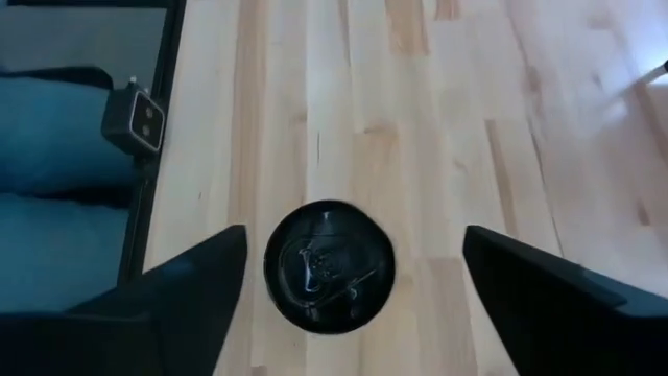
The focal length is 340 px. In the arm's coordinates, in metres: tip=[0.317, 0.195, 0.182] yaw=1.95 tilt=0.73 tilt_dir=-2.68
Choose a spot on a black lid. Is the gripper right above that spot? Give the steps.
Black lid: at (328, 255)
Going straight down, the gripper lands at: (363, 261)
Offset right in the image: about -0.014 m
Offset up in the image: about 0.002 m
Image right, in the arm's axes = (cos(yaw), sin(yaw)) = (cos(1.95), sin(1.95)) = (-0.370, 0.929)
Image up, in the arm's axes = (-sin(yaw), cos(yaw)) = (-0.929, -0.370)
Move = offset right * image right + offset up * image up = -0.014 * (-0.370, 0.929) + 0.002 * (-0.929, -0.370) = (0.003, -0.014) m
Goal = tip + move = (0.317, 0.195) + (0.003, -0.014) = (0.320, 0.181) m
Distance to move = sqrt(0.003^2 + (-0.014)^2) = 0.014 m
Lined up (within 0.02 m)? 0.014 < 0.02, so yes
